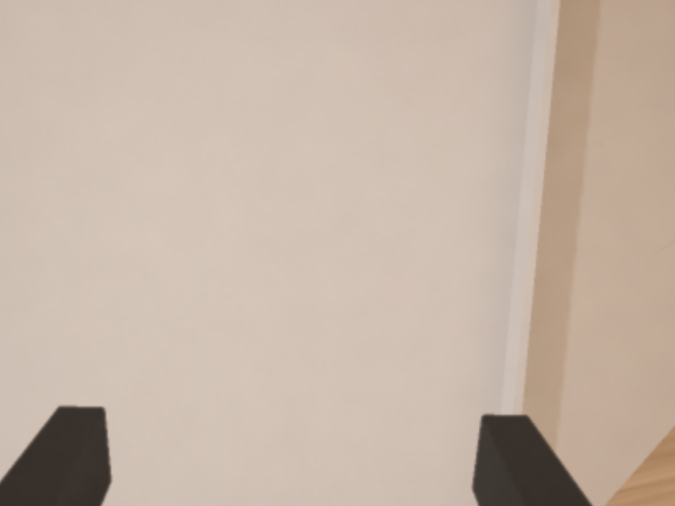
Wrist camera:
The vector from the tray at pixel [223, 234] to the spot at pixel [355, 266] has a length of 6.1 cm.
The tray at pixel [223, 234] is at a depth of 28.6 cm.
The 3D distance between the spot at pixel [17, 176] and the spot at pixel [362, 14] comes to 16.6 cm.
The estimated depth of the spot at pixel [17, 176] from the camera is 27.8 cm.
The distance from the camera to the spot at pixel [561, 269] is 29.9 cm.
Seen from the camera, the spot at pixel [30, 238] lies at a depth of 28.2 cm.
